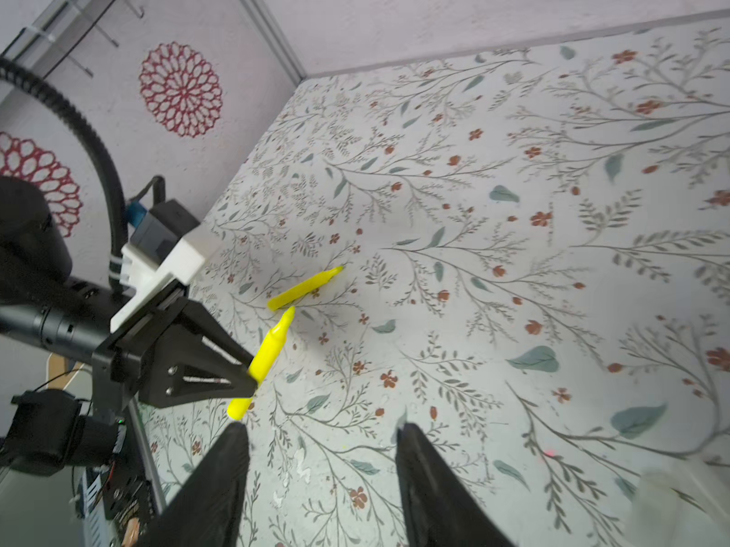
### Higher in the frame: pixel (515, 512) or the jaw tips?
the jaw tips

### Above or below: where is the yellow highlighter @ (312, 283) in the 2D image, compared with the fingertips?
above

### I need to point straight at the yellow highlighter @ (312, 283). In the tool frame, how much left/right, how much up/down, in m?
left by 0.016; down by 0.109

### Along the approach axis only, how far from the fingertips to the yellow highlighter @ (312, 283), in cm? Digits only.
28.9

